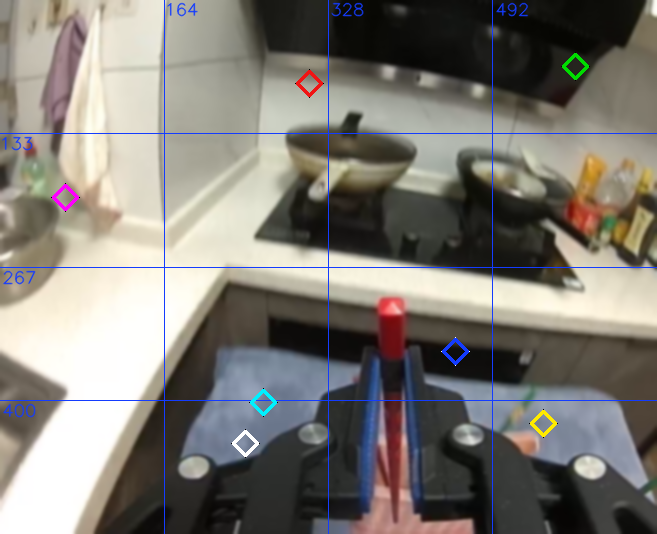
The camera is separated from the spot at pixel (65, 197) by 74.4 cm.
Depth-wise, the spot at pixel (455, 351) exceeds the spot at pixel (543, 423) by 26.8 cm.
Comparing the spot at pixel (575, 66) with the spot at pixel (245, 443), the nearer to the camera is the spot at pixel (245, 443).
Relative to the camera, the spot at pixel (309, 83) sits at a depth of 109.5 cm.
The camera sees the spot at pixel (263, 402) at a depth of 54.4 cm.
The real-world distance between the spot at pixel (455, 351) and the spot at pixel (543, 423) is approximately 28.6 cm.
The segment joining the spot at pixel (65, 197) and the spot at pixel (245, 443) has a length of 67.8 cm.
